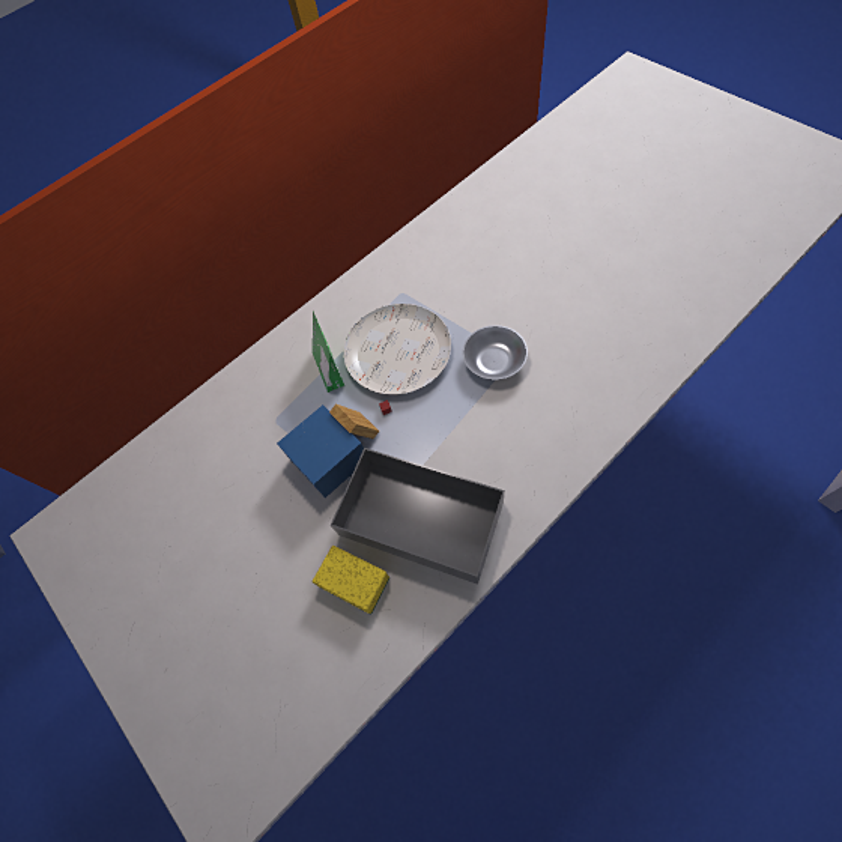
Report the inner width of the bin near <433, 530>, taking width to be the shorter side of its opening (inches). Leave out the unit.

5.3

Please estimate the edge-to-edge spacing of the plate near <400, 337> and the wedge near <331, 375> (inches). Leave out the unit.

0.6

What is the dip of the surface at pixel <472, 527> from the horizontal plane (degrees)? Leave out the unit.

0

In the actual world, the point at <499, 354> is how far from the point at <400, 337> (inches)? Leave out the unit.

7.7

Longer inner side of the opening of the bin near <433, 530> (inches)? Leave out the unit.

9.2

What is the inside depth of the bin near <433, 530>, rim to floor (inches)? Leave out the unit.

2.2

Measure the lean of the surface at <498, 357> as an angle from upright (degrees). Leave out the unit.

90

